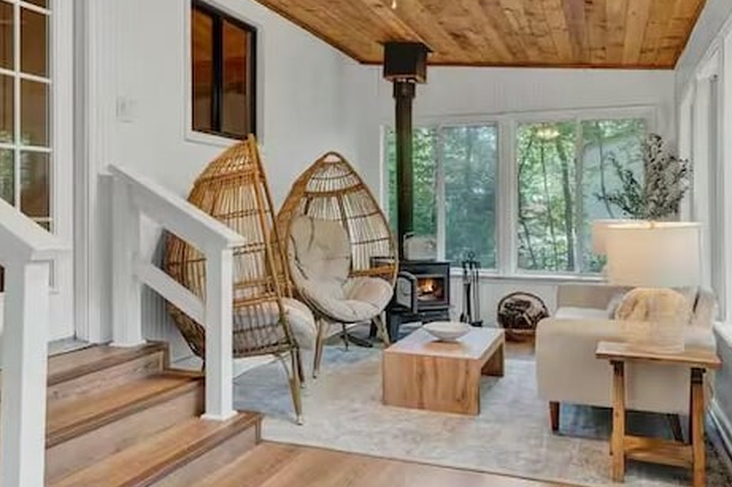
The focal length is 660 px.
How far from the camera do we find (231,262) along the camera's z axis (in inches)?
131

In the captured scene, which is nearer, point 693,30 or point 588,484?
point 588,484

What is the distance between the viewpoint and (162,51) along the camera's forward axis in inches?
159

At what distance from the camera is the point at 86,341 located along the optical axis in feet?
11.6

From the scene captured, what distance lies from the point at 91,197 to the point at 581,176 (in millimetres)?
4490

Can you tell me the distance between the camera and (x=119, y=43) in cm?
369

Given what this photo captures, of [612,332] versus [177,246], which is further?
[177,246]

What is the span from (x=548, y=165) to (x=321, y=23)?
8.46 feet

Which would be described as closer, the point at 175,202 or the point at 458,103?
the point at 175,202

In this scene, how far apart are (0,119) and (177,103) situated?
1199mm

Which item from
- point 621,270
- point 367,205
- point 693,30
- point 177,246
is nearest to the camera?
point 621,270

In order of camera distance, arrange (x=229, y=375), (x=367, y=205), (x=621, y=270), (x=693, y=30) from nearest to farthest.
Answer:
(x=621, y=270) < (x=229, y=375) < (x=693, y=30) < (x=367, y=205)

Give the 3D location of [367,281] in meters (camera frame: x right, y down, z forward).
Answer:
(0.01, 0.30, 5.27)

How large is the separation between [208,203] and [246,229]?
28 centimetres

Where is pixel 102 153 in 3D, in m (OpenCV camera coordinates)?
(-1.41, -0.49, 3.58)

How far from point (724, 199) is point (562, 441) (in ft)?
5.85

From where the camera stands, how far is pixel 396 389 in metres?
3.97

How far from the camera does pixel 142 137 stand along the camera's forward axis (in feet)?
12.8

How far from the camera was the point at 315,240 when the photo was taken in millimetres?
5329

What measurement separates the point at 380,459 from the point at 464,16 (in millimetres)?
3273

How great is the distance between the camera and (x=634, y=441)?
9.80 ft

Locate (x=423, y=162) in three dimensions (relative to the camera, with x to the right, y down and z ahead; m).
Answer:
(0.60, -0.85, 6.87)

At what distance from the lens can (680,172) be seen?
5.27m
